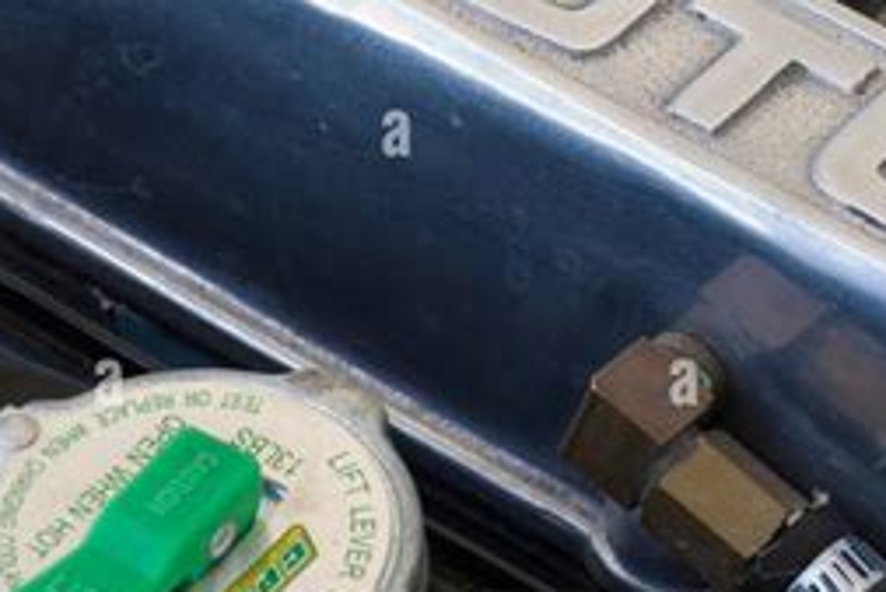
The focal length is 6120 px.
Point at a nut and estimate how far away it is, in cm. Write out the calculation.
Position in the image: (642, 411)
Opposite edges: (583, 474), (702, 345)
Size in pixels = sqrt((702 - 583)^2 + (474 - 345)^2) = 176 px
Physical size ≈ 2.3 cm
Depth = focal length * physical size / size in pixels = 6120 * 2.3 / 176 = 80.0 cm
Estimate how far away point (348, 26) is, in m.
0.830
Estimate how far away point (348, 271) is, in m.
0.854
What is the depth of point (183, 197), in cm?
86.8
